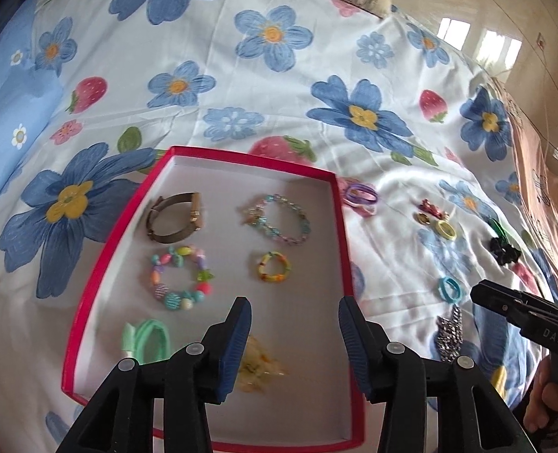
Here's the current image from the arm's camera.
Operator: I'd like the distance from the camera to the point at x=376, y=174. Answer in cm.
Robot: 37.9
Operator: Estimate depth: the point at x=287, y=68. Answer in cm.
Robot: 46.4
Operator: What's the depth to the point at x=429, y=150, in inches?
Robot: 20.7
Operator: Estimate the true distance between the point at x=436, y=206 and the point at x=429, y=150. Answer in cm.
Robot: 28.0
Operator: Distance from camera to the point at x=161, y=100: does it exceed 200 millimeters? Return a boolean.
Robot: True
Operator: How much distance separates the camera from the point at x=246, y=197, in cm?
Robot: 27.4
